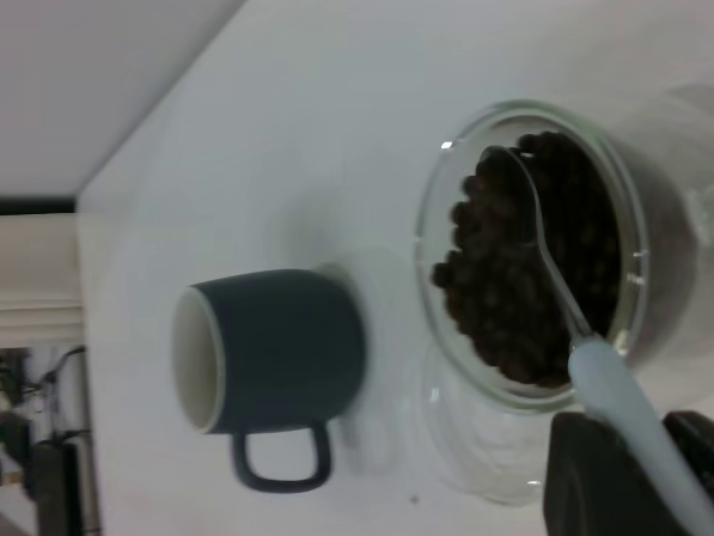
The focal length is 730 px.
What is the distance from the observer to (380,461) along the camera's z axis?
15.82 inches

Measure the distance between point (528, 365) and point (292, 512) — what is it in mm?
321

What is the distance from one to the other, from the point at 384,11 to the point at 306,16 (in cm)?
8.1

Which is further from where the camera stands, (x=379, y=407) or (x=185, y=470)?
(x=185, y=470)

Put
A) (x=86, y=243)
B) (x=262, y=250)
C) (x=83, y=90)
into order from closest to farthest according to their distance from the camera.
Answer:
(x=262, y=250)
(x=83, y=90)
(x=86, y=243)

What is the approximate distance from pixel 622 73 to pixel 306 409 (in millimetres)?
229

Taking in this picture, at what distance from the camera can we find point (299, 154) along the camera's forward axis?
0.461 m

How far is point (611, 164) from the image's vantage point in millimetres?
188

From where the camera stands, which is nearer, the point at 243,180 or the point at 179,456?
the point at 243,180

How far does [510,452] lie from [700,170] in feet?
0.475

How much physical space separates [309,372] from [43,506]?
125.7 cm

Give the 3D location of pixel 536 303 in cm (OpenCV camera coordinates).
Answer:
(5.1, 1.0, 20.9)

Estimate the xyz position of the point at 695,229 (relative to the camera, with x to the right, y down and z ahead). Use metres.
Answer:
(0.111, -0.013, 0.242)

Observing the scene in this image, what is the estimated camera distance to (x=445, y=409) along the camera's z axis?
1.166ft

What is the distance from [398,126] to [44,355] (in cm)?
132.1

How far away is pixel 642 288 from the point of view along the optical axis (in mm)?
185

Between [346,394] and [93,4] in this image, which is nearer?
[346,394]

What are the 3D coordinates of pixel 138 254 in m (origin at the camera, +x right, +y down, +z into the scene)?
(-0.223, -0.014, 0.738)

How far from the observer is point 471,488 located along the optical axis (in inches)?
13.52

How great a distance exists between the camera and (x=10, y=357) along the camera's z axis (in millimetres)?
1794

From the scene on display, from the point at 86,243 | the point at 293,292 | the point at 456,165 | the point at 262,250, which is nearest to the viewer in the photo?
the point at 456,165

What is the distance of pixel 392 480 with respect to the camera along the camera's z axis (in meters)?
0.394

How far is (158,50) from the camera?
590 mm
